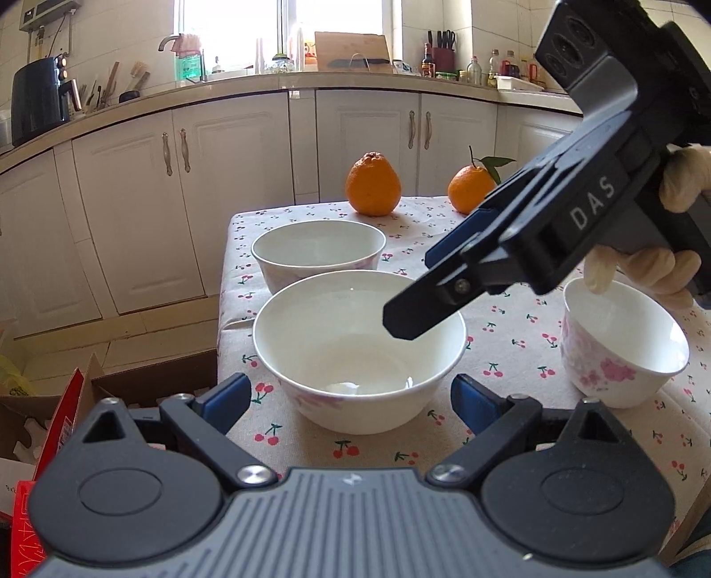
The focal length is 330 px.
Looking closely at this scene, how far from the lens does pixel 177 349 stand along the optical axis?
1.073 metres

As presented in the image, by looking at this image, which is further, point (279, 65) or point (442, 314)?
point (279, 65)

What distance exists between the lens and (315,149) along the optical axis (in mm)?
1020

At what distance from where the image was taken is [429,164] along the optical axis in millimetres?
1175

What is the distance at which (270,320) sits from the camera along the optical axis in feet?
0.605

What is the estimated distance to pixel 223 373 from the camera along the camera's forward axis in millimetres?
214

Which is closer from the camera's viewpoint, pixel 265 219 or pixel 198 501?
pixel 198 501

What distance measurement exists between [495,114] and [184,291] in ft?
4.659

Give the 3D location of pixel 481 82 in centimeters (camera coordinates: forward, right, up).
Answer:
(122.7, 61.0, 101.6)

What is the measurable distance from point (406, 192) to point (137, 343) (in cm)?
119.8

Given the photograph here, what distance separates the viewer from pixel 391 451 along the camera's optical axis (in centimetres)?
16.3

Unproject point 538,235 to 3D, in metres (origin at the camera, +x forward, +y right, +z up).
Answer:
(0.078, 0.050, 0.017)

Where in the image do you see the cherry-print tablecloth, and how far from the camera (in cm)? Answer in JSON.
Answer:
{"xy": [511, 338], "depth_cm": 24.4}

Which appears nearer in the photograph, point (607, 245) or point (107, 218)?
point (607, 245)

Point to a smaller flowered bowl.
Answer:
(622,351)

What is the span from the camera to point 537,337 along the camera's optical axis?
243 mm

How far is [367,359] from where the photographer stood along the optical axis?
0.214 metres

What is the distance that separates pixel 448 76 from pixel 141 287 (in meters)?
1.628

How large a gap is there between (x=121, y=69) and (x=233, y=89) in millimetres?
787
